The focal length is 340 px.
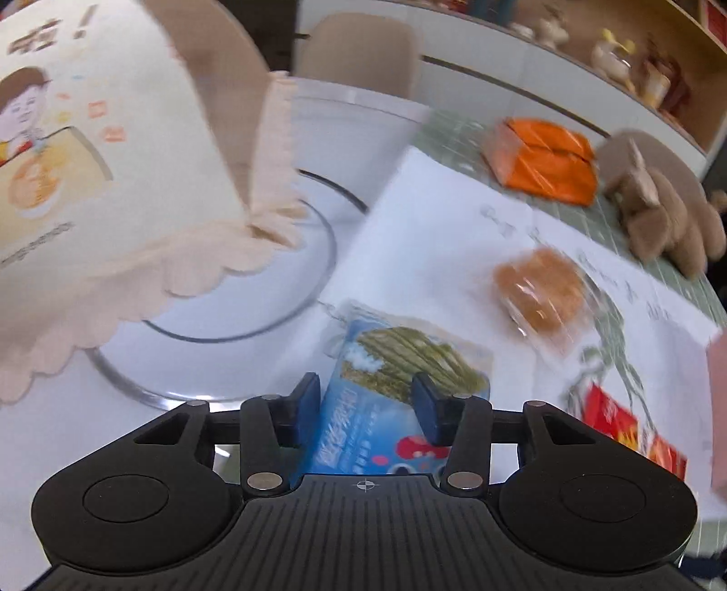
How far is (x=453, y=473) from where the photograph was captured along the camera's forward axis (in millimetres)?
65

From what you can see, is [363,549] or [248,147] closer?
[363,549]

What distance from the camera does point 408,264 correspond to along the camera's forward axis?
235 mm

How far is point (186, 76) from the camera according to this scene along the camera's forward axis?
16.6 cm

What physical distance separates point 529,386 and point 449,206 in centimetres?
17.6

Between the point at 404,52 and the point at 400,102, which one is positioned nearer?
the point at 400,102

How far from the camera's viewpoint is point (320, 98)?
1.459 ft

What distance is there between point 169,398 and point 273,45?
4.603ft

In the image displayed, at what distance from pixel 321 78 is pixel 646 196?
94.5 centimetres

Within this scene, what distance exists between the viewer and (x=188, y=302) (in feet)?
0.63

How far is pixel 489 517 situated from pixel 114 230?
0.23 metres

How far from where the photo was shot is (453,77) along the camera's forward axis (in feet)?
3.12

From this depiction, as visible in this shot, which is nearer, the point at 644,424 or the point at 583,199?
the point at 644,424

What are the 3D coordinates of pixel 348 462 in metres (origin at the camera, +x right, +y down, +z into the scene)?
(-0.006, 0.064, 0.124)

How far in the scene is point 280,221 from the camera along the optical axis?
0.787 feet

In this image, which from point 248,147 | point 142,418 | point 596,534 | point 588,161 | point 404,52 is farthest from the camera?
point 404,52

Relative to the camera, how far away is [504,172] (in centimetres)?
34.1

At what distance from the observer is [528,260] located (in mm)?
222

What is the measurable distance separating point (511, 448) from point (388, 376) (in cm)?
8.7

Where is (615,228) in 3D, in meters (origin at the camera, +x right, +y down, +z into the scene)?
(0.345, -0.098, 0.366)

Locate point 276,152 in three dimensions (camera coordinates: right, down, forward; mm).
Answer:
(-85, -143, 301)

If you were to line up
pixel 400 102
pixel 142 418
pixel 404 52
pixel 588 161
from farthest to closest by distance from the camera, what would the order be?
pixel 404 52 > pixel 400 102 > pixel 588 161 > pixel 142 418

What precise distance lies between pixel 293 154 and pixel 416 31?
37.97 inches
